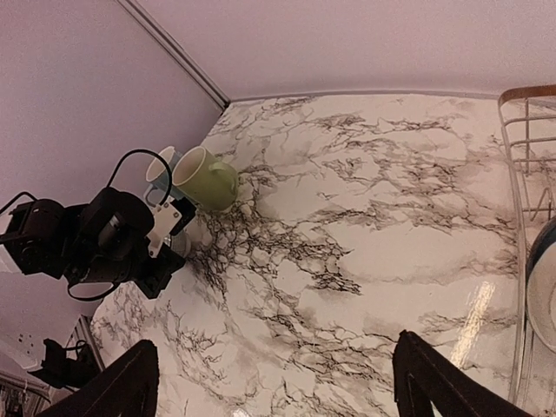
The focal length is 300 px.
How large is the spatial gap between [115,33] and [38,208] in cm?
55.6

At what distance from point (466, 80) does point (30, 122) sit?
850 millimetres

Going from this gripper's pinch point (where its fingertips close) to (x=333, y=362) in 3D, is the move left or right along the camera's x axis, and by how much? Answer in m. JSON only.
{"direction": "right", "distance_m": 0.066}

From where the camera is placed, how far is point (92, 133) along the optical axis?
24.41 inches

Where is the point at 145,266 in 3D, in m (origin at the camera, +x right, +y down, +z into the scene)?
(-0.173, 0.083, 0.385)

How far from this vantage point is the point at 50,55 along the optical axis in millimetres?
502

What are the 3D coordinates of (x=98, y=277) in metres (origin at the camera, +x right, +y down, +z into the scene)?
(-0.206, 0.085, 0.312)

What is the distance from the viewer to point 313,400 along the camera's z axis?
0.27 metres

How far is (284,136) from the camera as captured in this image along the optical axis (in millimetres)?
553

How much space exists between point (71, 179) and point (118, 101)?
22.3cm

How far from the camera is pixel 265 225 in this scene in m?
0.46

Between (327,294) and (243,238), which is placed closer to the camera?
(327,294)

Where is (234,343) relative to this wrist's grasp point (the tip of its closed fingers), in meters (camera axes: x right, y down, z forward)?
(-0.049, 0.131, 0.278)

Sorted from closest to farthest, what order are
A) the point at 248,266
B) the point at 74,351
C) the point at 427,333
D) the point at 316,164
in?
the point at 427,333, the point at 248,266, the point at 316,164, the point at 74,351

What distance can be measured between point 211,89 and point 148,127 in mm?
212

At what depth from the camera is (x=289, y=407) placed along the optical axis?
0.28 m

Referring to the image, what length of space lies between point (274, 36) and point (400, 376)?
57.8 centimetres

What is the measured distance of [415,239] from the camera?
309mm

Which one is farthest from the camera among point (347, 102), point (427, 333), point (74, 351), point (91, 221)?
point (74, 351)

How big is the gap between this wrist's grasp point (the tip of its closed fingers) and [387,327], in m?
0.23

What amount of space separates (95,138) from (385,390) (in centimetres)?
74.5

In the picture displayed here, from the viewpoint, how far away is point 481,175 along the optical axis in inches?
11.55

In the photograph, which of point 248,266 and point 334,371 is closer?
point 334,371

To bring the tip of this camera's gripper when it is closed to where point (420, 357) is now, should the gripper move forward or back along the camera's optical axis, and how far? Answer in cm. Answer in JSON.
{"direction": "back", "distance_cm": 2.1}

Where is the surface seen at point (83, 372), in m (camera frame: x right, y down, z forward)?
(-0.393, 0.348, 0.478)

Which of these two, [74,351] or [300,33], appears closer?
[300,33]

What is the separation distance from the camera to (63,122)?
0.56m
